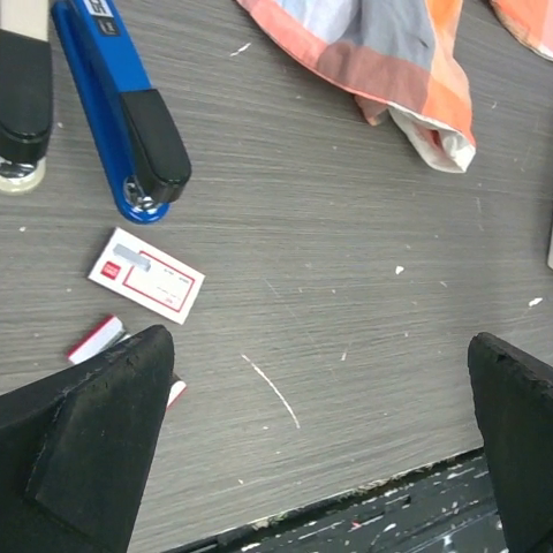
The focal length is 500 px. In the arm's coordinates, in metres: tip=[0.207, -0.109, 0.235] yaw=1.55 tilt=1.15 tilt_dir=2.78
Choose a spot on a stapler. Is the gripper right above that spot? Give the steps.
Stapler: pixel (144, 158)
Going straight down, the gripper lands at: (121, 351)
Error right in the picture ≈ -0.010 m, ignoring height (the point only appears right of the landing spot because of the viewpoint)
Error up in the picture ≈ 0.111 m
Picture right, in the arm's axes = (cos(yaw), sin(yaw)) = (cos(1.55), sin(1.55)) = (0.021, 1.000)
Picture up, in the arm's axes = (-sin(yaw), cos(yaw)) = (-1.000, 0.021)
Move = error right * picture right + error up * picture up = -0.010 * (0.021, 1.000) + 0.111 * (-1.000, 0.021) = (-0.111, -0.008) m
Goal = tip + move = (0.207, -0.109) + (-0.111, -0.008) = (0.096, -0.117) m
Length of the move = sqrt((-0.111)^2 + (-0.008)^2) = 0.111 m
Lined up (within 0.02 m)? 0.111 >= 0.02, so no
